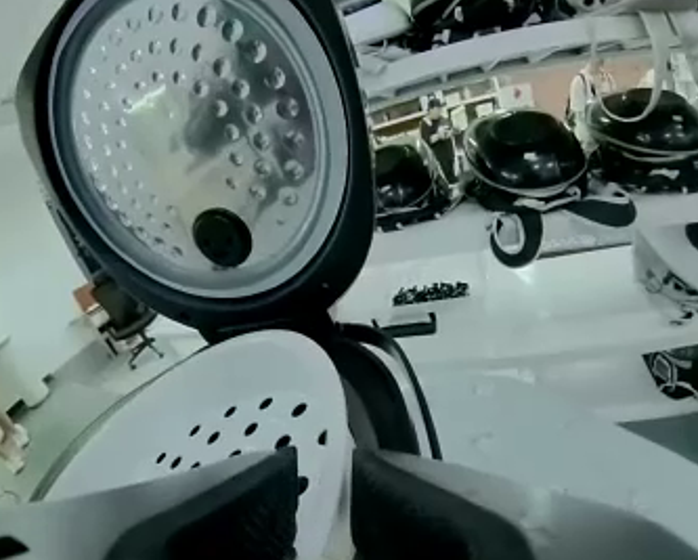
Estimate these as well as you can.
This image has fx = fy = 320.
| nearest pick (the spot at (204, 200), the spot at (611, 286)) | the spot at (204, 200) |
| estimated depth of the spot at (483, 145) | 0.847 meters |
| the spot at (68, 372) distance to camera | 2.963 meters |
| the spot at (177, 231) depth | 0.227 meters |
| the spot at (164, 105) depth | 0.171 meters |
